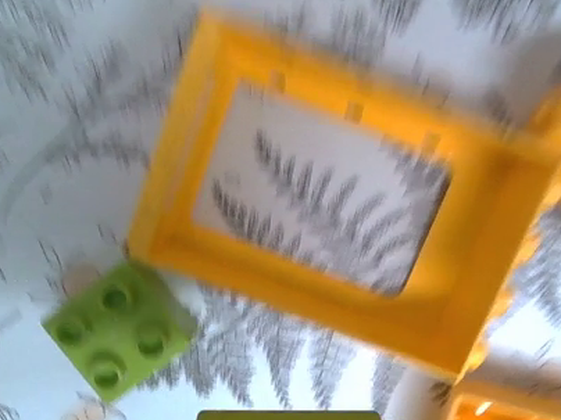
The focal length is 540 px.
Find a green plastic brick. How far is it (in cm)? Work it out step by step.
Pixel: (124, 327)
Edges: (75, 366), (169, 291)
Span in pixels = √((169 - 75)² + (366 - 291)²) = 120 px
Physical span ≈ 3.4 cm
Depth = focal length × physical span / span in pixels = 540 × 3.4 / 120 = 15.3 cm
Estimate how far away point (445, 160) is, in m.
0.17
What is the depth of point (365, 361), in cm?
17.5
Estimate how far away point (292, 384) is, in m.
0.18
